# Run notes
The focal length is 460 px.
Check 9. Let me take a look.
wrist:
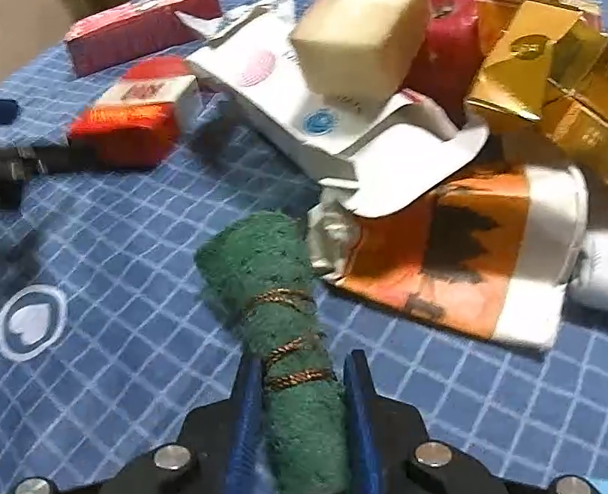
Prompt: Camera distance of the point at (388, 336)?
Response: About 14.2 cm.

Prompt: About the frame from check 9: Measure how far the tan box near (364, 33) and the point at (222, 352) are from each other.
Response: About 11.1 cm.

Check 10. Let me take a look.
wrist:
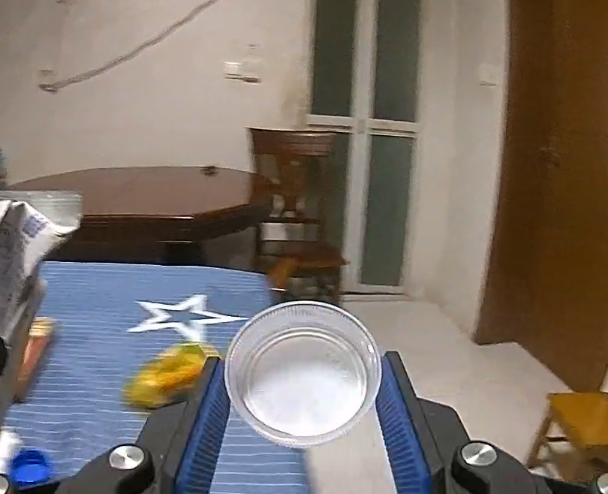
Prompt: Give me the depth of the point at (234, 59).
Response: About 213.7 cm.

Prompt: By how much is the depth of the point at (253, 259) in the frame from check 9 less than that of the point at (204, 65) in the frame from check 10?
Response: 200.2 cm.

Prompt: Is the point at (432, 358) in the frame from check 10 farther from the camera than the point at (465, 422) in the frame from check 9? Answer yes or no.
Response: Yes.

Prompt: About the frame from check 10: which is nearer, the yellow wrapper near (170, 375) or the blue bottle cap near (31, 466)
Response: The blue bottle cap.

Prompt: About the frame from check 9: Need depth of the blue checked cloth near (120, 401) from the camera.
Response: About 13.5 cm.

